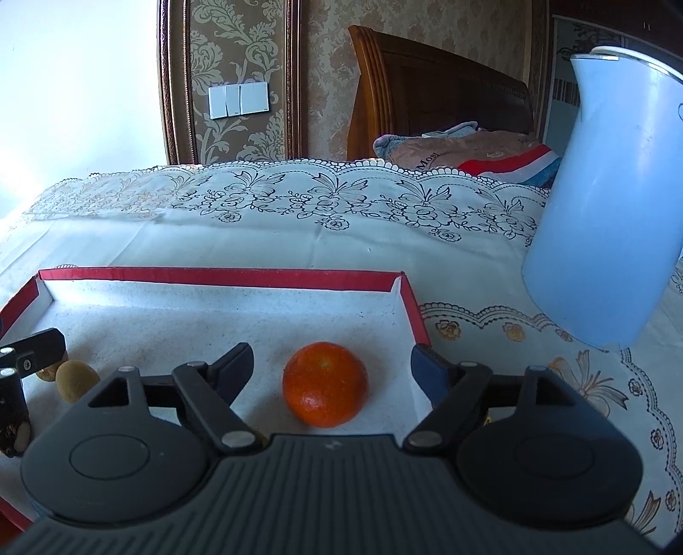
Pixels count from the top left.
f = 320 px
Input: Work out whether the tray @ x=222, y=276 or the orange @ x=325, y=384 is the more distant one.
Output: The tray.
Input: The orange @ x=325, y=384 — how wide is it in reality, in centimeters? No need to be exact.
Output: Roughly 4 cm.
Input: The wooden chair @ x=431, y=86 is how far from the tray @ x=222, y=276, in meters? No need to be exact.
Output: Roughly 1.27 m.
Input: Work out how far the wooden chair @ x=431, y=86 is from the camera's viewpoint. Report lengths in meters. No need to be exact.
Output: Roughly 1.10 m.
